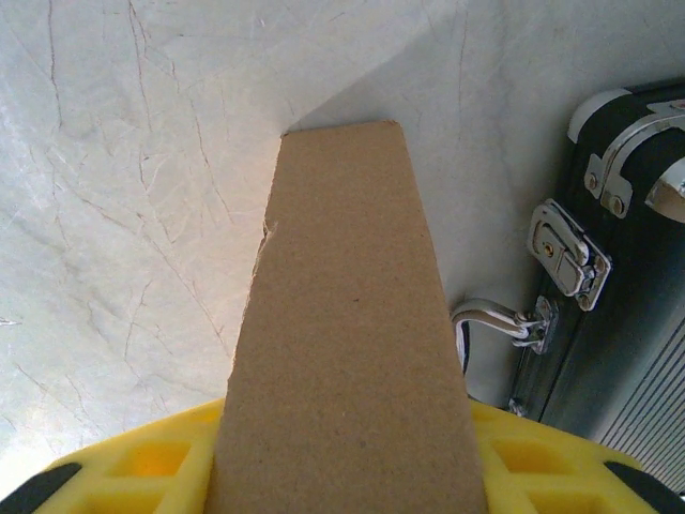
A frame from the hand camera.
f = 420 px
the plain brown corrugated cardboard box at (343, 300) distance from fingertips = 29 mm
